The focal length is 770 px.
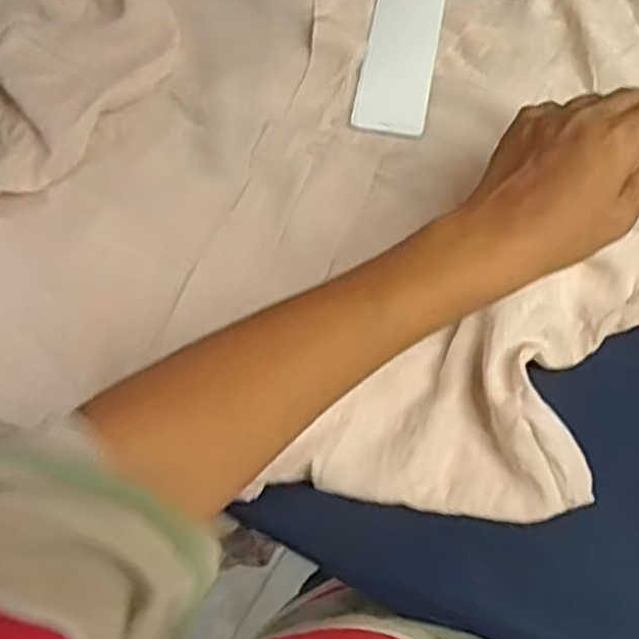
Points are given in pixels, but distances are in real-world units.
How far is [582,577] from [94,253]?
36.9cm

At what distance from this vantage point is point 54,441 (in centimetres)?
31.2

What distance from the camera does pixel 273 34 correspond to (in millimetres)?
517

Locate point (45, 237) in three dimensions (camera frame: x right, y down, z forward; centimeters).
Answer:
(-16.6, -5.3, 52.4)

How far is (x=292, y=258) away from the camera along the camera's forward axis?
491 mm

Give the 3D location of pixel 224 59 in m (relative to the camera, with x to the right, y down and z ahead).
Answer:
(-0.059, -0.172, 0.519)

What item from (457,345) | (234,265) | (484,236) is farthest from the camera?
(234,265)

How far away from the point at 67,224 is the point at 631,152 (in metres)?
0.35

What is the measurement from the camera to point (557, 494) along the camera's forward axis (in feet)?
1.38

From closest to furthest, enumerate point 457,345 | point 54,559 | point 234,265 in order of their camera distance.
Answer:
point 54,559
point 457,345
point 234,265

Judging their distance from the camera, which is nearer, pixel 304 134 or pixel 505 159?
pixel 505 159

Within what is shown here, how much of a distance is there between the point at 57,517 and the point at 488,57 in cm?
37.7

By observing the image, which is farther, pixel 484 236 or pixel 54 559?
pixel 484 236

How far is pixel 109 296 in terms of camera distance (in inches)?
20.12

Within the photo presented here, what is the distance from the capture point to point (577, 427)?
47.3 cm

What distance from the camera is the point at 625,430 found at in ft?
1.53

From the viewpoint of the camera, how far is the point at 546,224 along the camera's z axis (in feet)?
1.09

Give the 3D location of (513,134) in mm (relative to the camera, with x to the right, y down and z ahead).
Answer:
(97, -93, 369)

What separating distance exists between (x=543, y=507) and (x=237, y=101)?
318mm

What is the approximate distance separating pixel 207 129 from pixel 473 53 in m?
0.18

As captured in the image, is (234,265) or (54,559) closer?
(54,559)

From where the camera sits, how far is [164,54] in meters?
0.53

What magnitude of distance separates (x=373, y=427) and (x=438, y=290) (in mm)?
146
